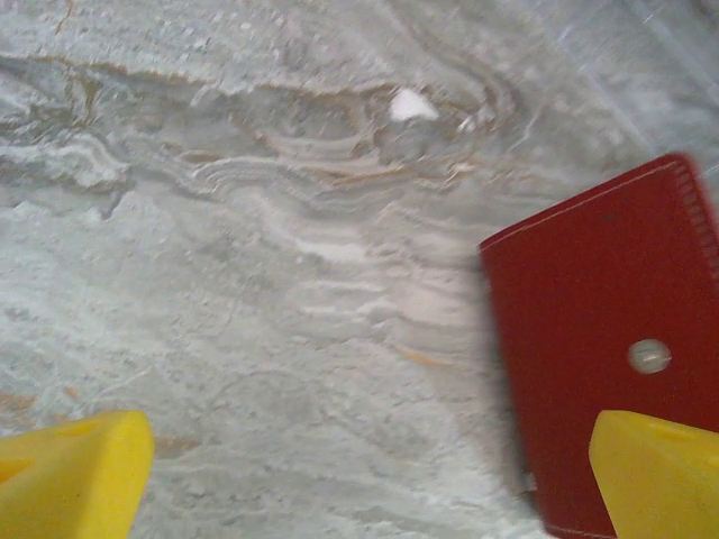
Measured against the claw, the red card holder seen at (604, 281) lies right.
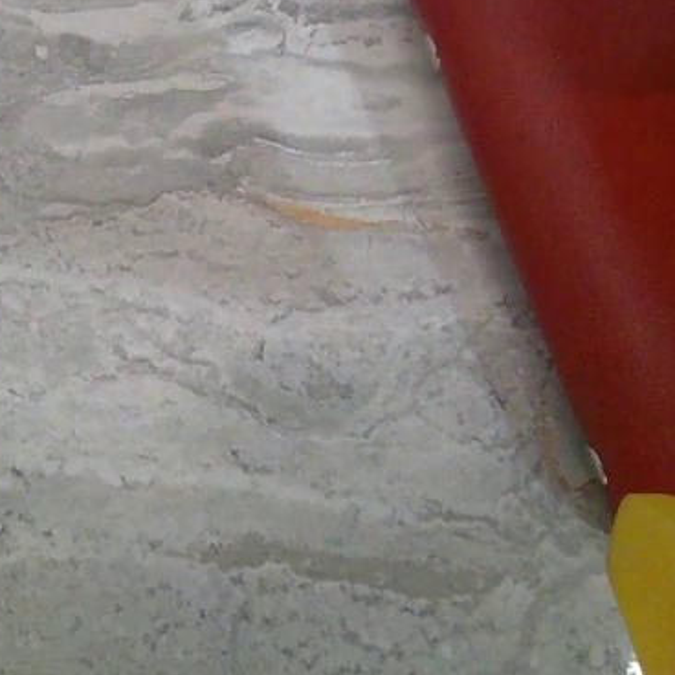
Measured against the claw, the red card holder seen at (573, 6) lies right.
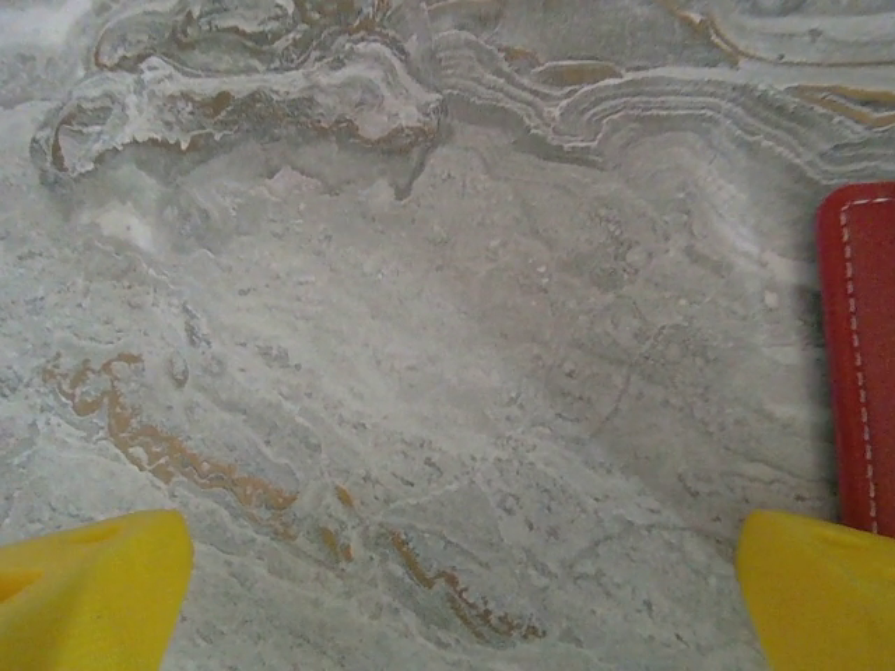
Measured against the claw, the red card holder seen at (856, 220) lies right.
